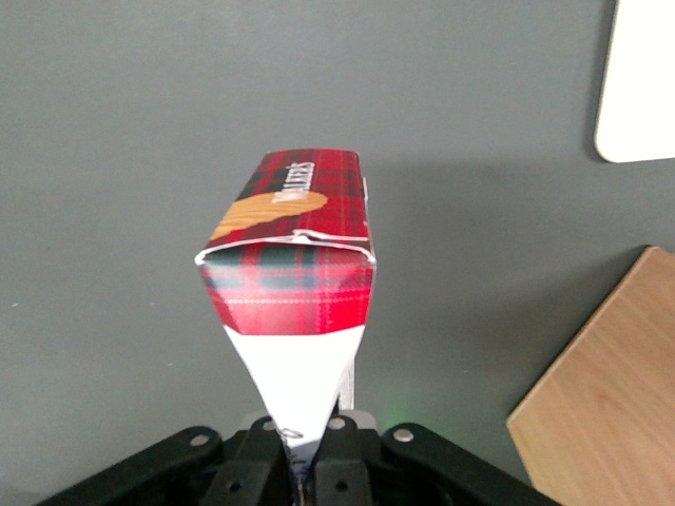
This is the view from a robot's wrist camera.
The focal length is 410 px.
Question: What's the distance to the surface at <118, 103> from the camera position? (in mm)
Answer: Around 473 millimeters.

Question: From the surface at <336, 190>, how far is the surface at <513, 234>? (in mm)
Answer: Roughly 477 millimeters in a straight line.

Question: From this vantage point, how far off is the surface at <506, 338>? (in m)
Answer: The surface at <506, 338> sits about 0.61 meters away.

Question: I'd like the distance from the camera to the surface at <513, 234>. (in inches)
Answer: It's roughly 21 inches from the lens.

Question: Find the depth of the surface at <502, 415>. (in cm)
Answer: I'd estimate 68 centimeters.

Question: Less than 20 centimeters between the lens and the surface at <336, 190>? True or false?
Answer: true

